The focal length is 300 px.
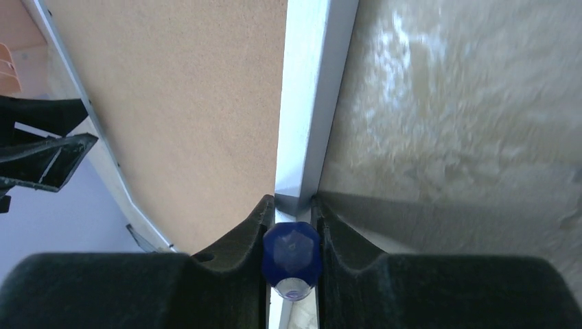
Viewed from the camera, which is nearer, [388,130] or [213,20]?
[388,130]

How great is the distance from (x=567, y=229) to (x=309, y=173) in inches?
3.31

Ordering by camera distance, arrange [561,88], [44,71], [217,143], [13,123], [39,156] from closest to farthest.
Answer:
1. [561,88]
2. [217,143]
3. [39,156]
4. [13,123]
5. [44,71]

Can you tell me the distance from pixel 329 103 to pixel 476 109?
0.046m

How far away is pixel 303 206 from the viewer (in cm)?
14.1

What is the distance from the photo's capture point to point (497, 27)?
0.068 m

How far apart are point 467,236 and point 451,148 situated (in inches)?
1.30

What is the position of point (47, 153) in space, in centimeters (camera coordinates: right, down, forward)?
(-27.4, -1.8, 32.4)

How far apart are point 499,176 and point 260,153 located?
0.108 m

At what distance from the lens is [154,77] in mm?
208

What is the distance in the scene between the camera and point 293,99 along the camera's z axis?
0.356ft

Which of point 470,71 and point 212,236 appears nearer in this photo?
point 470,71

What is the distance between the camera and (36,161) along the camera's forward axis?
0.325m

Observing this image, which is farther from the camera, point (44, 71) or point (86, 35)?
point (44, 71)

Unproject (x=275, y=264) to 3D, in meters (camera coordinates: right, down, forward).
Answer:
(-0.006, 0.026, 0.082)

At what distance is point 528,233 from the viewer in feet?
0.281

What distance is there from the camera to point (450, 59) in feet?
0.255

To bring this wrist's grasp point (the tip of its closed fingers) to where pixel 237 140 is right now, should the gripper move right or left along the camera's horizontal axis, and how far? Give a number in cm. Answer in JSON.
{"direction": "left", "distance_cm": 3.2}

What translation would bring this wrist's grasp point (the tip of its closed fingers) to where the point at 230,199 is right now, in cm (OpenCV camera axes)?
(-4.7, 0.7, 7.0)

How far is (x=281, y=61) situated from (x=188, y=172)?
6.71 inches

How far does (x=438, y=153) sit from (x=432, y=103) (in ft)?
0.054

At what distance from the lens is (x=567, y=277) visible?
84 millimetres

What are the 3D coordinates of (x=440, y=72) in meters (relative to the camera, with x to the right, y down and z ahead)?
(0.039, -0.027, 0.081)

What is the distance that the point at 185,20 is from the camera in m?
0.147

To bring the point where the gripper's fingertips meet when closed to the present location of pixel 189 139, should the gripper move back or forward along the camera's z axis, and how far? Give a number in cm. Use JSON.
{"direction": "forward", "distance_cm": 6.8}

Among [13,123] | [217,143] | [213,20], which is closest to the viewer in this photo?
[213,20]

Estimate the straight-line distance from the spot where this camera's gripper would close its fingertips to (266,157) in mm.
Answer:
27
